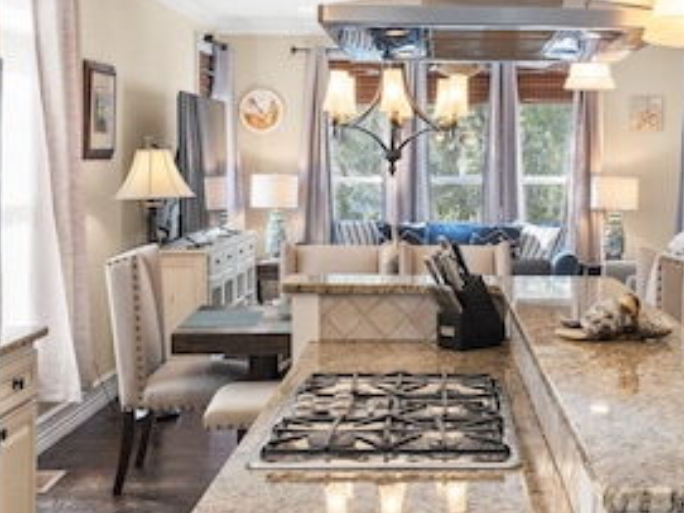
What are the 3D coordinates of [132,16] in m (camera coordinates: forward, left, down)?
(6.66, 1.30, -1.50)

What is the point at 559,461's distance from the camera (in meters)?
1.85

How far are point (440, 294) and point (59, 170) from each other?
2.59m

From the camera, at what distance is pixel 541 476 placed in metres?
1.86

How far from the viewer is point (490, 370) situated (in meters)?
2.84

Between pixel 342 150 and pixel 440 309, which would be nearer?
pixel 440 309

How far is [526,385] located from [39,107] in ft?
10.7

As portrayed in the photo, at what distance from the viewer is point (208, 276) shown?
253 inches

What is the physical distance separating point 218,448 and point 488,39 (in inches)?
131

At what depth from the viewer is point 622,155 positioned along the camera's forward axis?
8931 millimetres

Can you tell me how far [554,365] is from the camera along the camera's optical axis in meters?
2.03

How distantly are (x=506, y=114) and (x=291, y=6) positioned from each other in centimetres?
204

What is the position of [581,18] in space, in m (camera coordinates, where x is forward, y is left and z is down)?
(2.20, -0.52, -0.51)

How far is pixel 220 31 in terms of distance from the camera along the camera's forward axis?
9142 mm

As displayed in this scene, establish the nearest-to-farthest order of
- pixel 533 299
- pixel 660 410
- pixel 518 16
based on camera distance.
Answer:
pixel 660 410 → pixel 518 16 → pixel 533 299

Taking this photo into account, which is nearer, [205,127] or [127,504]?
[127,504]

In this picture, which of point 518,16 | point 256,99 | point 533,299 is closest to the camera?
point 518,16

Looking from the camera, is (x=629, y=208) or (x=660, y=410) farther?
(x=629, y=208)

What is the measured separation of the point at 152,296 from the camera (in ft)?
15.2

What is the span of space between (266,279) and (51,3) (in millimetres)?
3547

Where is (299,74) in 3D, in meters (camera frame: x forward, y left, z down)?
(9.18, 0.37, -1.59)

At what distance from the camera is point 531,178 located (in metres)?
9.07

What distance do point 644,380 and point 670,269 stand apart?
9.20 feet
